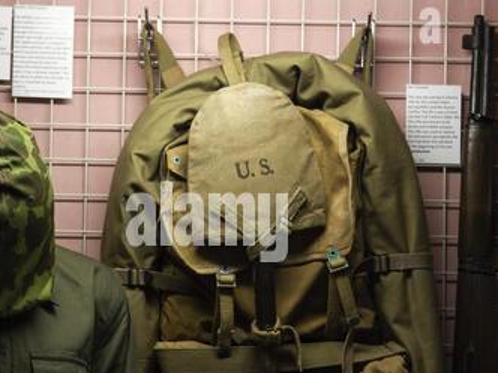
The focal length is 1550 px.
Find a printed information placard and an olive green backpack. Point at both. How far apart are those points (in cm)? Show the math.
Printed information placard: at (44, 51), depth ≈ 222.1 cm
Olive green backpack: at (291, 307), depth ≈ 209.3 cm
Gap in the image plane ≈ 50.3 cm
Depth gap = 222.1 - 209.3 = 12.8 cm
Distance = √(gap in the image plane² + depth gap²) = √(50.3² + 12.8²) = 51.9 cm
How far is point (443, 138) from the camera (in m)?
2.25
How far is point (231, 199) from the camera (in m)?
2.07
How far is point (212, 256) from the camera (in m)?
2.10
